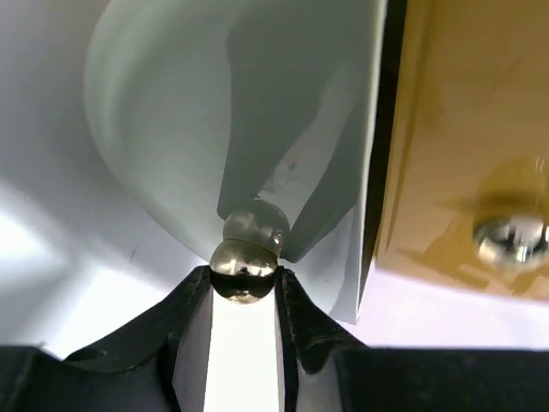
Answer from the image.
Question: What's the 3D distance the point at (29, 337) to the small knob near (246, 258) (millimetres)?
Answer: 75

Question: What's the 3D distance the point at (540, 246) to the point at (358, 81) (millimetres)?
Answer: 79

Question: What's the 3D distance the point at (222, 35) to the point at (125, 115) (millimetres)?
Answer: 42

